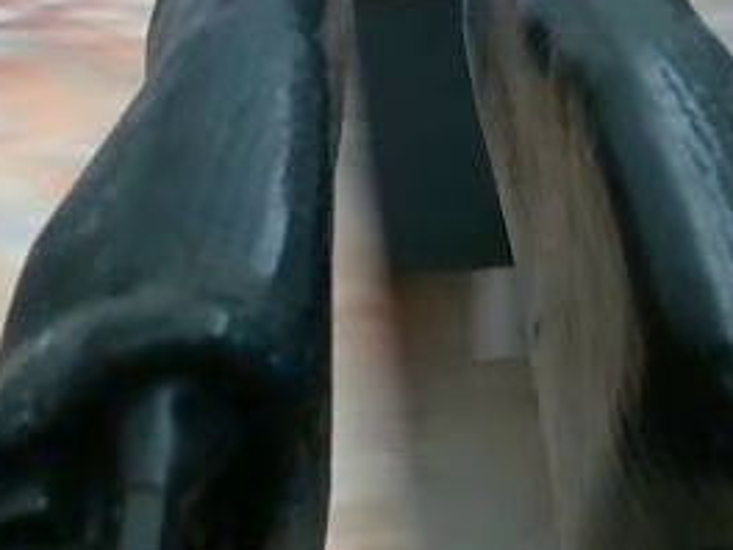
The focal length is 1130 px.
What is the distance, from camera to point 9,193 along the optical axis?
1.330 feet

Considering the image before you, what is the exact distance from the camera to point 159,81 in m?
0.072

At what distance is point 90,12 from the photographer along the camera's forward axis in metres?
0.550

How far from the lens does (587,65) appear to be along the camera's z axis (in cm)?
7.0
